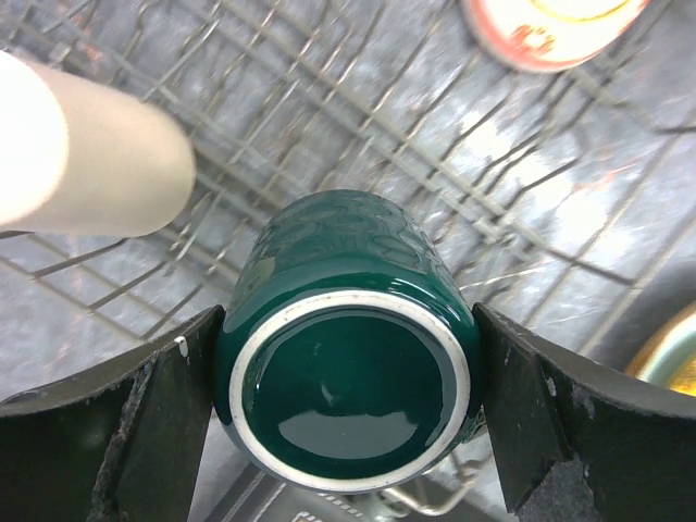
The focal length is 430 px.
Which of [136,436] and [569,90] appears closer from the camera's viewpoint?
[136,436]

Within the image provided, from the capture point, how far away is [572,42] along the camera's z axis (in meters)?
0.243

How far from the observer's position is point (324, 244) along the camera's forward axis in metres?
0.126

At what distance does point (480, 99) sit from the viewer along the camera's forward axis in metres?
0.284

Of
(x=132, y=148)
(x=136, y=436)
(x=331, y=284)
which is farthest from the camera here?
(x=132, y=148)

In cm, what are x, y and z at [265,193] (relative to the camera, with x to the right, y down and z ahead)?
(-6.0, -4.7, 28.9)

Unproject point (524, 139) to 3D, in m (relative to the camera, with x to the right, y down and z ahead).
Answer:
(0.117, -0.084, 0.291)

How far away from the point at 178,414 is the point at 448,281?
8.2 centimetres

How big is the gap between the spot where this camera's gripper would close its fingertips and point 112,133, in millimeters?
126

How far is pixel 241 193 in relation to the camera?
0.944ft

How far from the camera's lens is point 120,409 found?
0.261ft

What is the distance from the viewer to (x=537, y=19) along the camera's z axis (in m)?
0.234

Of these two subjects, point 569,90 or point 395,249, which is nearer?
point 395,249

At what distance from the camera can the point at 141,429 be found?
0.088m

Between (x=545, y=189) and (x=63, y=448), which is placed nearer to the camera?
(x=63, y=448)

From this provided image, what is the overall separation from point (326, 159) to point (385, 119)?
0.155 ft

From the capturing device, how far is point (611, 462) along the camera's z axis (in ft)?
0.220

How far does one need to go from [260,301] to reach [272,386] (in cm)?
2.5

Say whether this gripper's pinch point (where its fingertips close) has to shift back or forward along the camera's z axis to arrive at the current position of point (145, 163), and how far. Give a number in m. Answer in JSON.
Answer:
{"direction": "forward", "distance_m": 0.055}

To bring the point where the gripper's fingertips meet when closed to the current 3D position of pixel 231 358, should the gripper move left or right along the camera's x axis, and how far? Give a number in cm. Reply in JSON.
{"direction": "left", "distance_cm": 3.1}

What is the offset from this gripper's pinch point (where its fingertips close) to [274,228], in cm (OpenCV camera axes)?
(-2.8, -3.1, 0.9)

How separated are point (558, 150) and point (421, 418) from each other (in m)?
0.242

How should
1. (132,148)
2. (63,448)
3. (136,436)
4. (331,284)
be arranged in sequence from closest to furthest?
(63,448) → (136,436) → (331,284) → (132,148)

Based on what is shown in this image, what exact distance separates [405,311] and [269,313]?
0.035 meters

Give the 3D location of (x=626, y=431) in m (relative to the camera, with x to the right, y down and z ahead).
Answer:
(0.041, 0.025, 0.063)

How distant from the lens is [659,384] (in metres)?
0.298

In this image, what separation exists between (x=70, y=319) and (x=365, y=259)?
0.281 meters
